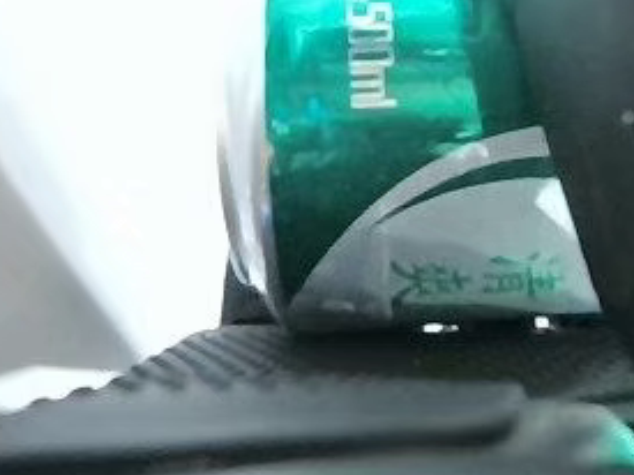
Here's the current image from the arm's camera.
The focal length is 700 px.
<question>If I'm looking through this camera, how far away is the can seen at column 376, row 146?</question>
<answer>2.9 in</answer>
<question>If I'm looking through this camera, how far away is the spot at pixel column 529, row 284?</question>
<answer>3.0 in</answer>
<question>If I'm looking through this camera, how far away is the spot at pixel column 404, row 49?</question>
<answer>2.9 in</answer>
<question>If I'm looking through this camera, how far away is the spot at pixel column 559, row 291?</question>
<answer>3.0 in</answer>
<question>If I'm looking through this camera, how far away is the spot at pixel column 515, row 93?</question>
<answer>2.8 in</answer>
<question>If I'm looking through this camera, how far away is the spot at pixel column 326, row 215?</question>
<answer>3.0 in</answer>
